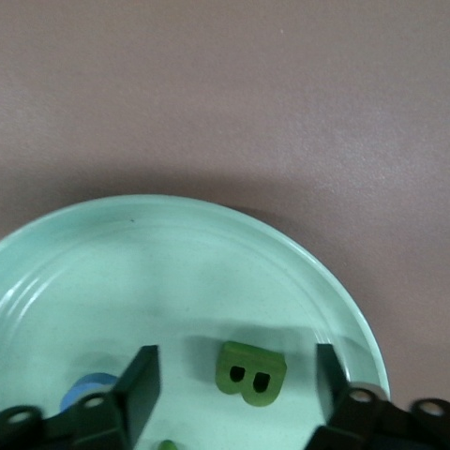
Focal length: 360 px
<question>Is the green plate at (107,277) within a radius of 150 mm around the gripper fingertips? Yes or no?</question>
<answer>yes</answer>
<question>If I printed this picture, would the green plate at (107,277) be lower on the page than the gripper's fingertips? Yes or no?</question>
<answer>no</answer>
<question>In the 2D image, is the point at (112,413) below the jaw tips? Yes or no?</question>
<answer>yes</answer>
